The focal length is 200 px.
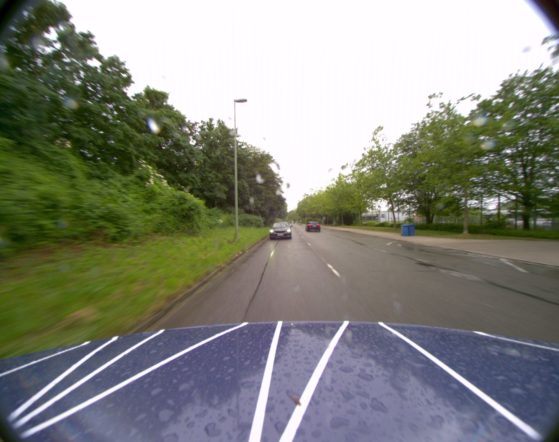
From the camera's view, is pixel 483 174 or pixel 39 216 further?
pixel 483 174

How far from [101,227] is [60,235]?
3.46 feet

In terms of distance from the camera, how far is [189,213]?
40.7 ft

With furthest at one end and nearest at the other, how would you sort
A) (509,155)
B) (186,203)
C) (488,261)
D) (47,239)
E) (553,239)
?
1. (509,155)
2. (553,239)
3. (186,203)
4. (488,261)
5. (47,239)

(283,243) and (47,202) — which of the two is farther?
(283,243)

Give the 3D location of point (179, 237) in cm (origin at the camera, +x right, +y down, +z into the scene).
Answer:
(-585, 86, 1138)

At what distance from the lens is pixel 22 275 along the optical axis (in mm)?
4177

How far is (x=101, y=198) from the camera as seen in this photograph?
965 centimetres

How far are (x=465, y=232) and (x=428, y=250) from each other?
7.61 m

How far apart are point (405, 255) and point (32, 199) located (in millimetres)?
13667

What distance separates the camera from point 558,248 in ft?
31.6

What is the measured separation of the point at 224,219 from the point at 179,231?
11.1 meters

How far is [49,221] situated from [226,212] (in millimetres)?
20808

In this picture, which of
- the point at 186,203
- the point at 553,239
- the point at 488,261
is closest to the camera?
the point at 488,261

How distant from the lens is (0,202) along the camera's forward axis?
4622 millimetres

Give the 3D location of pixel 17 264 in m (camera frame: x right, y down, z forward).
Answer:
(-6.46, 1.00, 4.83)

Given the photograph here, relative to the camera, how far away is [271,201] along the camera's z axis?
37.2 m

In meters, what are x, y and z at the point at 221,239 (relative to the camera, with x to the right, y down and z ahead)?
(-4.03, 1.11, 13.46)

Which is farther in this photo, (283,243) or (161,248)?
(283,243)

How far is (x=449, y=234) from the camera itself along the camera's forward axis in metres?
17.2

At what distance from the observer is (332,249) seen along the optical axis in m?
10.7

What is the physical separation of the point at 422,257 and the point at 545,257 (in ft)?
15.6

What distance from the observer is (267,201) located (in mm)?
33882
